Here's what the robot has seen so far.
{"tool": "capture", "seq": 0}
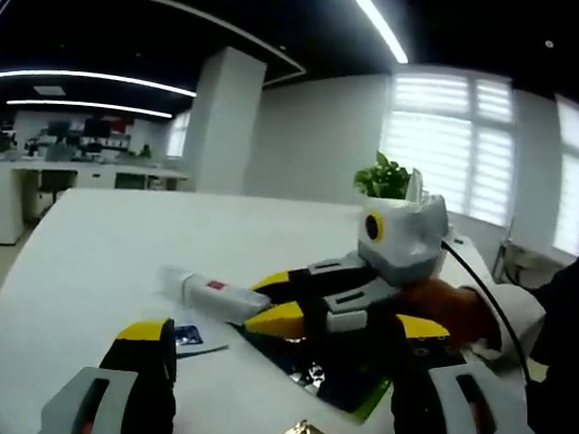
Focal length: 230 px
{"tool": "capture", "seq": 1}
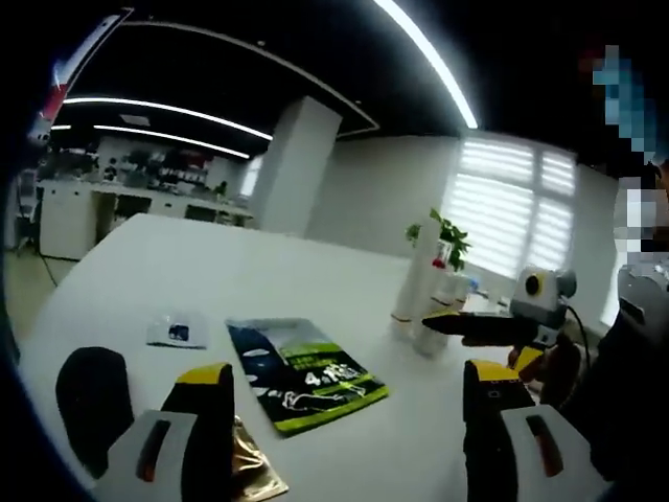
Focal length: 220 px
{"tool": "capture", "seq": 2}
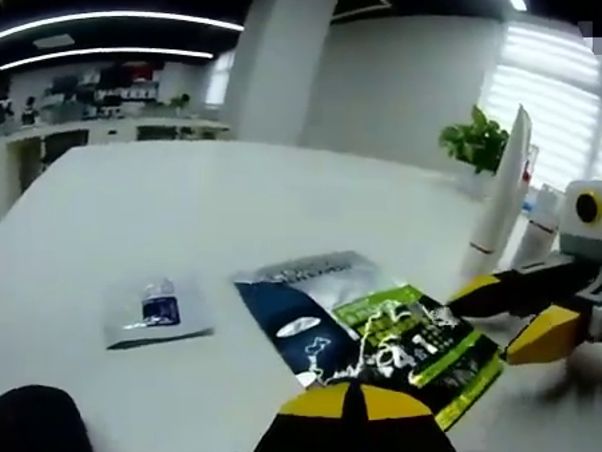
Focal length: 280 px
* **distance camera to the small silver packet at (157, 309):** 5.8 inches
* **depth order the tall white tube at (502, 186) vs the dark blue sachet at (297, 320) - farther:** the tall white tube
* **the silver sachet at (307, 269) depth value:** 8.8 inches
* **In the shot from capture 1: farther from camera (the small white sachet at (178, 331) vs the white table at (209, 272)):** the white table
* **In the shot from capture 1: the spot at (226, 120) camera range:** 132.7 inches
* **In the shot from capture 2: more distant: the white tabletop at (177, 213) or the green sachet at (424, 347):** the white tabletop
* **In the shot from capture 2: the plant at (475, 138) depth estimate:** 37.6 inches
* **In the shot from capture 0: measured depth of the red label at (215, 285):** 8.3 inches
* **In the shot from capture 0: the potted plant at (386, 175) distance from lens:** 44.8 inches
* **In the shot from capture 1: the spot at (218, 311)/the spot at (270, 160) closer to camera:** the spot at (218, 311)
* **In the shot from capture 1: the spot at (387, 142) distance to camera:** 126.0 inches
